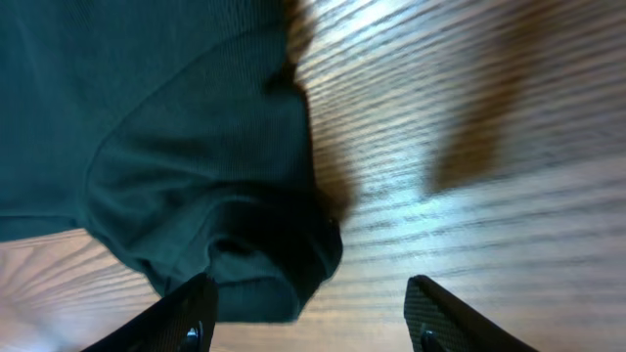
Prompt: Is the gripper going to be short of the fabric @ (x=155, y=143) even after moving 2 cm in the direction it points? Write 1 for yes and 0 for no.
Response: 1

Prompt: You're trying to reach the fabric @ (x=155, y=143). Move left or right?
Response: Left

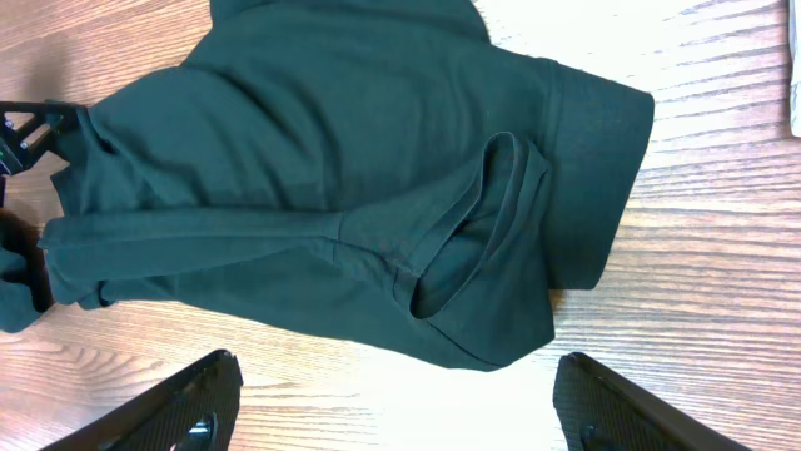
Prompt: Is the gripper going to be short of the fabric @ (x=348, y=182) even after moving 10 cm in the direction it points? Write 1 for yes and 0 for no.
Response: 1

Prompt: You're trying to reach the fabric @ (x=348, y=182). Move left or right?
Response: Left

